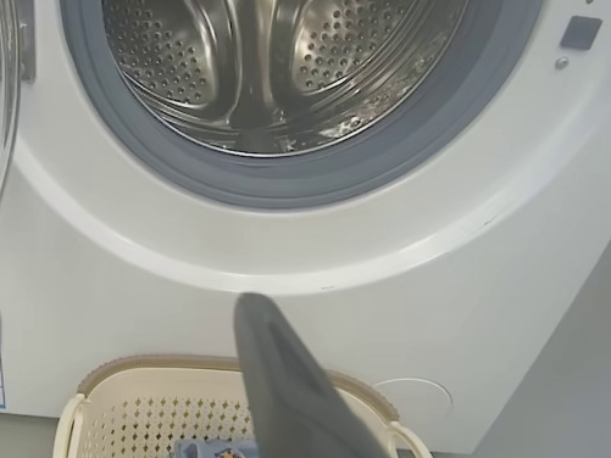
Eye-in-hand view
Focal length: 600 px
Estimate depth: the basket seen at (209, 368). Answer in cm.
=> Close to 55.7 cm.
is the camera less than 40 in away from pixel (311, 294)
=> Yes
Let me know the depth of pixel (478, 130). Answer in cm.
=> It's about 49.2 cm away.
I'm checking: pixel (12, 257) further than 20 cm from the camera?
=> Yes
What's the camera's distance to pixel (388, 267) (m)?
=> I'd say 0.537 m.
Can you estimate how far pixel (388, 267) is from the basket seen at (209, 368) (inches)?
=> It's about 7.1 in.
